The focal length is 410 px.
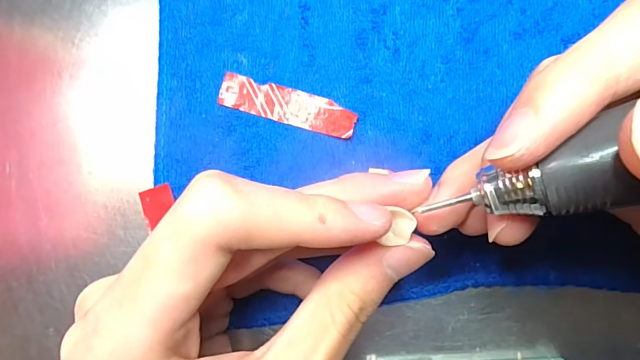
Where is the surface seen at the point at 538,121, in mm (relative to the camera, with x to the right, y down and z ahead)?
(46, -12, 87)

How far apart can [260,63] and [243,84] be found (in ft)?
0.037

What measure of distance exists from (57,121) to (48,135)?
0.017m

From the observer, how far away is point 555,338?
0.154 meters

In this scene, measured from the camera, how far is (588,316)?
0.501ft

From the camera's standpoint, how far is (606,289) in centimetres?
15.1

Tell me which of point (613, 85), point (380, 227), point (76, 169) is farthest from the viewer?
point (76, 169)

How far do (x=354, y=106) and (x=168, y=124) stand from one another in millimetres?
80

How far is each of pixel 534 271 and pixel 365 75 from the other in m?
0.100

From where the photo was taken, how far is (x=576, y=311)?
0.153 meters

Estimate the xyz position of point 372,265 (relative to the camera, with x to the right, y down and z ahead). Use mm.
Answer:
(15, 25, 121)

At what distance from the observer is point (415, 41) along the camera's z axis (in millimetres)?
165

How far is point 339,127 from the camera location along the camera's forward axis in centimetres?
16.4

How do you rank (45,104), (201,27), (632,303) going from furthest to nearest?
(45,104) → (201,27) → (632,303)

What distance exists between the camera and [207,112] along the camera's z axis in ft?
0.573

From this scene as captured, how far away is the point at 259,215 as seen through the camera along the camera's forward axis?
0.306 ft

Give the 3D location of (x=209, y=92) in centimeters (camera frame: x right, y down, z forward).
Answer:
(-4.7, -3.7, 17.5)

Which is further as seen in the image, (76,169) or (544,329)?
(76,169)

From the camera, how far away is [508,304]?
0.511 ft

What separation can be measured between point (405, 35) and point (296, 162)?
0.068 meters

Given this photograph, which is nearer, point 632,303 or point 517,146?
point 517,146

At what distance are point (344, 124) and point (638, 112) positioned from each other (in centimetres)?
10.3

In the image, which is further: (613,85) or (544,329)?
(544,329)
